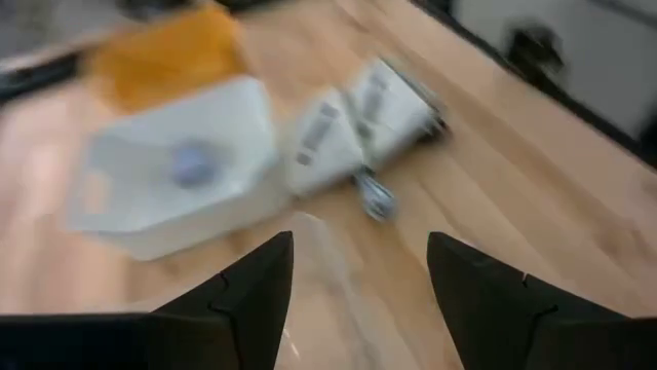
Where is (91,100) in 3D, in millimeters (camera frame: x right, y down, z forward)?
(-333, -123, 458)

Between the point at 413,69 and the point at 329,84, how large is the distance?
4.00 inches

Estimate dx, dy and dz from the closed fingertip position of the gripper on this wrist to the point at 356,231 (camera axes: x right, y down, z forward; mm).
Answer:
(12, 19, 185)

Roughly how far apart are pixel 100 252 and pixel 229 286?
33.5 centimetres

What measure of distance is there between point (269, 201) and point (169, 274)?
0.112m

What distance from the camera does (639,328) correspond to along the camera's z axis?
4.1 centimetres

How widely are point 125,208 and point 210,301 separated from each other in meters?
0.338

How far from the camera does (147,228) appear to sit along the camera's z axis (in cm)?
28.2

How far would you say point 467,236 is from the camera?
0.277 metres

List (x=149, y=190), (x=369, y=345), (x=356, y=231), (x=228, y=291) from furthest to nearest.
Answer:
(x=149, y=190) → (x=356, y=231) → (x=369, y=345) → (x=228, y=291)

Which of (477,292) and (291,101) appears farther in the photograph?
(291,101)

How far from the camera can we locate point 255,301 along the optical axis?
0.069 metres

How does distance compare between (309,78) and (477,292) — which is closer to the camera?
(477,292)

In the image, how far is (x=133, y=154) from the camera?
0.377 metres

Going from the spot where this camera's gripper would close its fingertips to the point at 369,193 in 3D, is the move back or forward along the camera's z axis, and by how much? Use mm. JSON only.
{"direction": "forward", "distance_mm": 194}

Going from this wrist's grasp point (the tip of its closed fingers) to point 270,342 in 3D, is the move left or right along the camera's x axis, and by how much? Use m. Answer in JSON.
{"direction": "left", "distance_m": 0.025}

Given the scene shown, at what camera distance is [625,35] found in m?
0.342

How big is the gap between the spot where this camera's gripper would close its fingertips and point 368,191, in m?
0.197

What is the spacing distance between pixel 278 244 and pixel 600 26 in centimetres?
44.5

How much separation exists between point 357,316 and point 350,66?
0.297 m

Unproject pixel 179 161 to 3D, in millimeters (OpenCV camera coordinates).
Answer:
(-167, -29, 364)

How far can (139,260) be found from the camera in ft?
1.035

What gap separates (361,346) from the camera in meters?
0.244

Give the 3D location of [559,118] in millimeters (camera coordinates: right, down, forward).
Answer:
(227, -69, 327)

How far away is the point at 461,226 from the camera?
0.283 metres

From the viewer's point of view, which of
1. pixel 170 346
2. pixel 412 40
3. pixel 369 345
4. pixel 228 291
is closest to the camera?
pixel 170 346

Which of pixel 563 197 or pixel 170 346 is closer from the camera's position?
pixel 170 346
